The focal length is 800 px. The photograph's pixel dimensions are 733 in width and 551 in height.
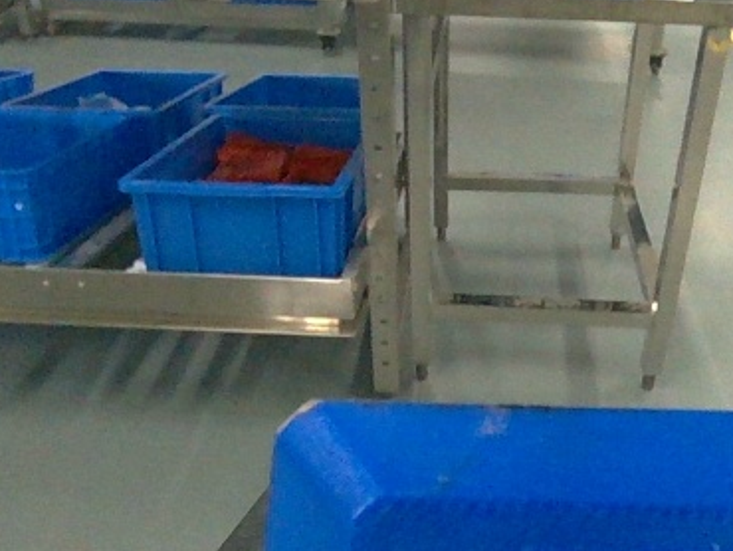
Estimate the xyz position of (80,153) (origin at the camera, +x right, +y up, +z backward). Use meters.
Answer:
(-0.519, 0.225, -1.550)

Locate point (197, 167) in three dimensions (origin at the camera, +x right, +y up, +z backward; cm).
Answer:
(-32.4, 21.0, -161.2)

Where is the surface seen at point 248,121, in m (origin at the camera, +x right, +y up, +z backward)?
(-0.244, 0.325, -1.735)

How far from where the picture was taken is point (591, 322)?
1.541 metres

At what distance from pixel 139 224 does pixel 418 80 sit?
512 mm

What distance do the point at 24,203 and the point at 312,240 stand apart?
48.4 centimetres

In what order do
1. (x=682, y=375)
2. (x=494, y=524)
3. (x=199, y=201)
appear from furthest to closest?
(x=682, y=375)
(x=199, y=201)
(x=494, y=524)

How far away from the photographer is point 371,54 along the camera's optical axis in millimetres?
1228

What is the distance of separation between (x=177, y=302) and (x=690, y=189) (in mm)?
900

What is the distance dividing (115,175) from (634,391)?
114.9 centimetres

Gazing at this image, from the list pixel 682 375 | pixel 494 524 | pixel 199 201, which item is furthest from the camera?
pixel 682 375

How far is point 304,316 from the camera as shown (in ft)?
4.461

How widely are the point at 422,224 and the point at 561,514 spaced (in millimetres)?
1404

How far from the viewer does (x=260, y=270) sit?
1.368 metres

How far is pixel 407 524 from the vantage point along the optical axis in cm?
7.0

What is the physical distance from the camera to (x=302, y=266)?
135.2 centimetres

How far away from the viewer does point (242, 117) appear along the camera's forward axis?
1.733m

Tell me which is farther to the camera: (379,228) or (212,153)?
(212,153)

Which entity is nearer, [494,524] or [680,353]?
[494,524]

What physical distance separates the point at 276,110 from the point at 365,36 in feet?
1.811

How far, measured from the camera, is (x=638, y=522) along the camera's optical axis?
0.225 ft

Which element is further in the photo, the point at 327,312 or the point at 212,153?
the point at 212,153

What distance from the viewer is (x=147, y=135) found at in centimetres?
179.9
